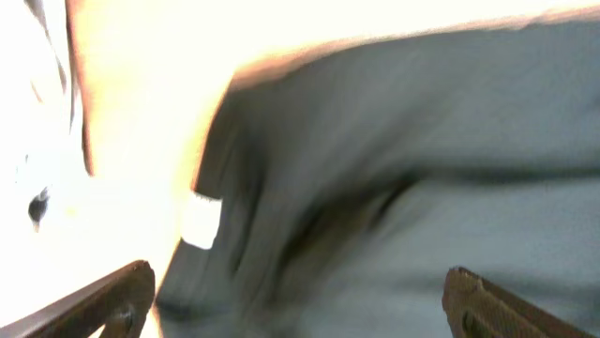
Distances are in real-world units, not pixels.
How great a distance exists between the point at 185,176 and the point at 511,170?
0.754 feet

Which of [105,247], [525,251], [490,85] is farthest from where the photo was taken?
[105,247]

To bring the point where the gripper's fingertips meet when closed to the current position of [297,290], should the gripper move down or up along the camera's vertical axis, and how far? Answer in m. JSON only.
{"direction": "down", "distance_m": 0.062}

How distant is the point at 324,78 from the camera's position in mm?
202

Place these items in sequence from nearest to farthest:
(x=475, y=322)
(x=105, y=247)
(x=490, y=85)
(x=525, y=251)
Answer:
(x=475, y=322) < (x=490, y=85) < (x=525, y=251) < (x=105, y=247)

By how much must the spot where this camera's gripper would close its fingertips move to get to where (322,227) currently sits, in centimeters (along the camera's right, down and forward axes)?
(1.7, 0.9, 13.2)

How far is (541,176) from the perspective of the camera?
20.2 cm

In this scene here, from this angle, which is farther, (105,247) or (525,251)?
(105,247)

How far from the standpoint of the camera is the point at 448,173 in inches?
8.18

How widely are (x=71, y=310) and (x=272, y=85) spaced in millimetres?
170

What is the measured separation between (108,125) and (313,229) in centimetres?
17.2

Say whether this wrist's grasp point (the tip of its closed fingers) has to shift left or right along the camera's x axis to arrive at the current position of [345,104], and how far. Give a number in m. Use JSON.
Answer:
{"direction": "right", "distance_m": 0.031}

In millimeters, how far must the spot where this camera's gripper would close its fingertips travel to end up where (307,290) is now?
158

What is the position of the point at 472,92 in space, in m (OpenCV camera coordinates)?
(0.110, -0.050, 0.194)

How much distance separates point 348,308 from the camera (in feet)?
0.791

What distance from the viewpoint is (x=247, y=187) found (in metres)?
0.225

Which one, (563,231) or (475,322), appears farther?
(563,231)

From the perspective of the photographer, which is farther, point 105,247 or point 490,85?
point 105,247

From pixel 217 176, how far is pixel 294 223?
0.068m

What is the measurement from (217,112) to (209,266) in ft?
0.403

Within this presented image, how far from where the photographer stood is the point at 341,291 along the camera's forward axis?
0.238m

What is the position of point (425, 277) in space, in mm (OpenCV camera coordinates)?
(93, 81, 228)

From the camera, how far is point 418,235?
8.68 inches

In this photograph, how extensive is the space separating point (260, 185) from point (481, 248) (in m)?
0.166

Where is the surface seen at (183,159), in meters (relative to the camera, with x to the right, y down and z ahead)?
(-0.087, -0.008, 0.225)

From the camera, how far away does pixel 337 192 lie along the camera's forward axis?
8.63 inches

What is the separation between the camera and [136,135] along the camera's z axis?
22.5 centimetres
